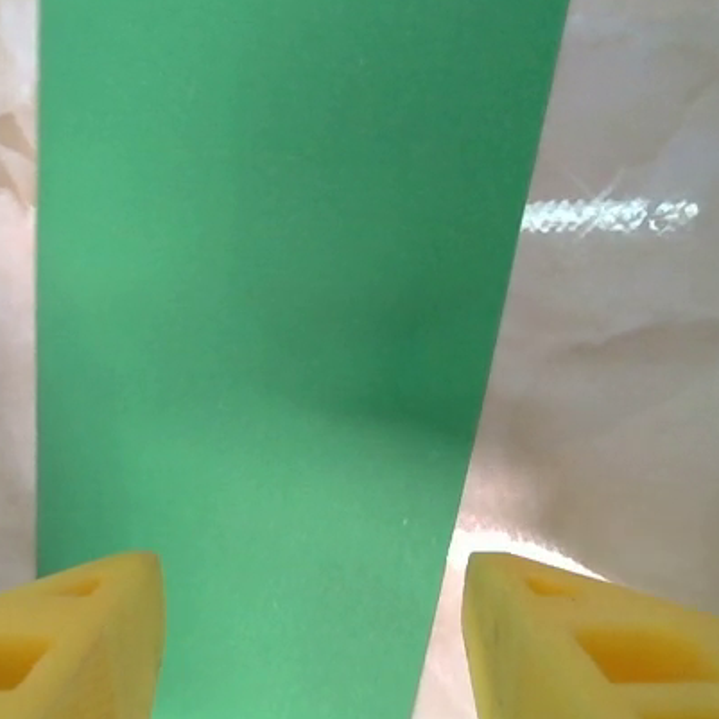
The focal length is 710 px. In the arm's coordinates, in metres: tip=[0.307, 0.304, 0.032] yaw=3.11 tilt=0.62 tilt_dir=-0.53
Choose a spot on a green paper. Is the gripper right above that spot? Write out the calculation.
Green paper: pixel (293, 112)
Going straight down, the gripper lands at: (394, 515)
Gap right in the picture ≈ -0.017 m
Gap up in the picture ≈ 0.063 m
Picture right, in the arm's axes = (cos(yaw), sin(yaw)) = (cos(3.11), sin(3.11)) = (-1.000, 0.032)
Picture up, in the arm's axes = (-sin(yaw), cos(yaw)) = (-0.032, -1.000)
Move = gap right × picture right + gap up × picture up = -0.017 × (-1.000, 0.032) + 0.063 × (-0.032, -1.000) = (0.015, -0.064) m
New position = tip + move = (0.307, 0.304) + (0.015, -0.064) = (0.322, 0.240) m
Distance to move = √(0.015² + (-0.064)²) = 0.066 m
Lined up (within 0.02 m)? 0.066 ≥ 0.02, so no
